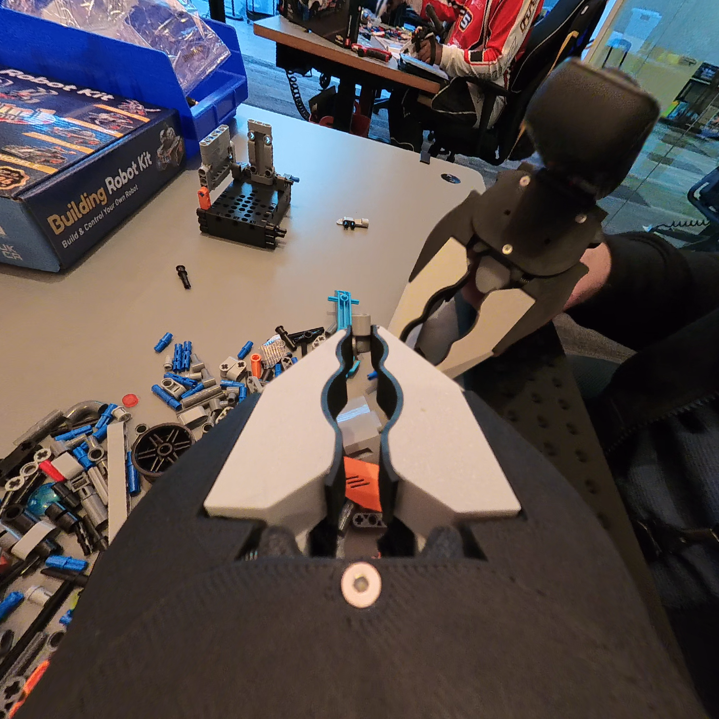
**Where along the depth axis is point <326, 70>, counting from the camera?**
~134.3 cm

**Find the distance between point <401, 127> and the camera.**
~157.0 cm

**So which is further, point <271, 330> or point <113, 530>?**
point <271, 330>

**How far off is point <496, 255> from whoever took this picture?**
~20.7 cm

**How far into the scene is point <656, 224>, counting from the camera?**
~255.7 cm

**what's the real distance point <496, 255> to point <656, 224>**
~344.2 cm

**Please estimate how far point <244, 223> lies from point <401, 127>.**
~164.0 cm

